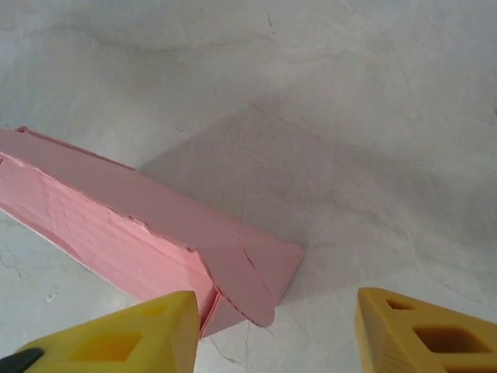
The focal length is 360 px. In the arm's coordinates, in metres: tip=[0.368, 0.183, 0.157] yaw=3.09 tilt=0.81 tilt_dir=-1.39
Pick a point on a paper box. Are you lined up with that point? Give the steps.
Paper box: pixel (138, 214)
Going straight down, the gripper lands at: (328, 300)
Error right in the image ≈ -0.052 m
Error up in the image ≈ 0.030 m
Image right, in the arm's axes = (cos(yaw), sin(yaw)) = (cos(3.09), sin(3.09)) = (-0.999, 0.052)
Image up, in the arm's axes = (-sin(yaw), cos(yaw)) = (-0.052, -0.999)
Move = error right * image right + error up * image up = -0.052 * (-0.999, 0.052) + 0.030 * (-0.052, -0.999) = (0.050, -0.033) m
Target = tip + move = (0.368, 0.183) + (0.050, -0.033) = (0.418, 0.150) m
Length of the move = sqrt(0.050^2 + (-0.033)^2) = 0.060 m
Lined up (within 0.02 m)? 0.060 >= 0.02, so no
